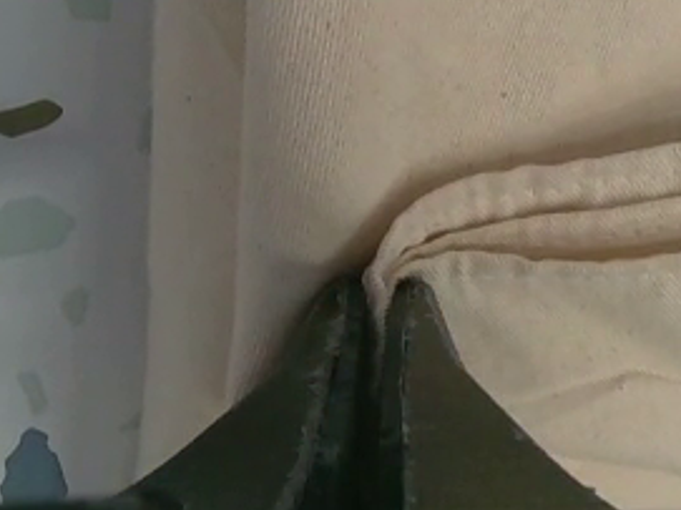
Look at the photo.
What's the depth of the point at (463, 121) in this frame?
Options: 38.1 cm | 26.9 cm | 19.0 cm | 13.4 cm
13.4 cm
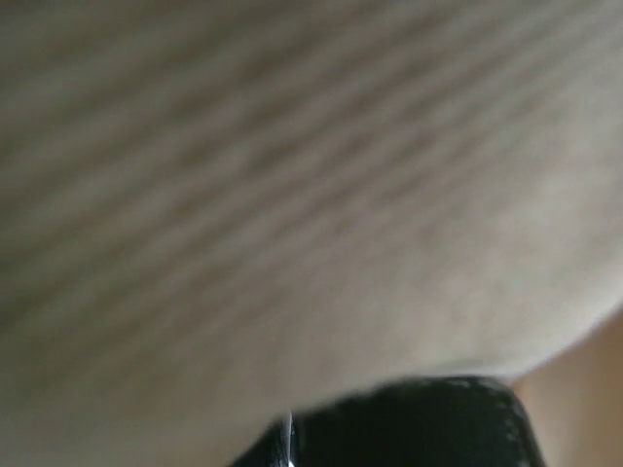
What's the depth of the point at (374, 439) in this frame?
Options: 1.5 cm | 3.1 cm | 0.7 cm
3.1 cm
